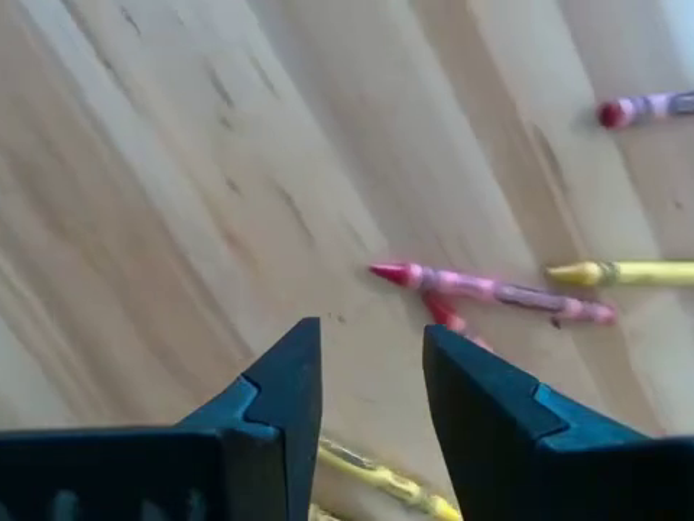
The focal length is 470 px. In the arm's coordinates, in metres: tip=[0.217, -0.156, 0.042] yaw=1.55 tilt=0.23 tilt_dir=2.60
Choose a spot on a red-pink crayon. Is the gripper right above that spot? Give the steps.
Red-pink crayon: pixel (412, 275)
Going straight down, the gripper lands at: (352, 290)
Gap right in the picture ≈ 0.021 m
Gap up in the picture ≈ 0.004 m
Picture right, in the arm's axes = (cos(yaw), sin(yaw)) = (cos(1.55), sin(1.55)) = (0.021, 1.000)
Picture up, in the arm's axes = (-sin(yaw), cos(yaw)) = (-1.000, 0.021)
Move = gap right * picture right + gap up * picture up = 0.021 * (0.021, 1.000) + 0.004 * (-1.000, 0.021) = (-0.004, 0.021) m
Goal = tip + move = (0.217, -0.156) + (-0.004, 0.021) = (0.213, -0.135) m
Length of the move = sqrt((-0.004)^2 + 0.021^2) = 0.021 m
Lined up (within 0.02 m)? 0.021 >= 0.02, so no
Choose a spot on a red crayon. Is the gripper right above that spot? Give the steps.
Red crayon: pixel (438, 306)
Going straight down, the gripper lands at: (352, 290)
Gap right in the picture ≈ 0.031 m
Gap up in the picture ≈ -0.006 m
Picture right, in the arm's axes = (cos(yaw), sin(yaw)) = (cos(1.55), sin(1.55)) = (0.021, 1.000)
Picture up, in the arm's axes = (-sin(yaw), cos(yaw)) = (-1.000, 0.021)
Move = gap right * picture right + gap up * picture up = 0.031 * (0.021, 1.000) + (-0.006) * (-1.000, 0.021) = (0.007, 0.031) m
Goal = tip + move = (0.217, -0.156) + (0.007, 0.031) = (0.224, -0.125) m
Length of the move = sqrt(0.007^2 + 0.031^2) = 0.032 m
Lined up (within 0.02 m)? 0.032 >= 0.02, so no
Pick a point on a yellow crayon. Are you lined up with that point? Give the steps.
Yellow crayon: pixel (644, 272)
Going straight down, the gripper lands at: (352, 290)
Gap right in the picture ≈ 0.110 m
Gap up in the picture ≈ 0.004 m
Picture right, in the arm's axes = (cos(yaw), sin(yaw)) = (cos(1.55), sin(1.55)) = (0.021, 1.000)
Picture up, in the arm's axes = (-sin(yaw), cos(yaw)) = (-1.000, 0.021)
Move = gap right * picture right + gap up * picture up = 0.110 * (0.021, 1.000) + 0.004 * (-1.000, 0.021) = (-0.002, 0.110) m
Goal = tip + move = (0.217, -0.156) + (-0.002, 0.110) = (0.215, -0.046) m
Length of the move = sqrt((-0.002)^2 + 0.110^2) = 0.110 m
Lined up (within 0.02 m)? 0.110 >= 0.02, so no
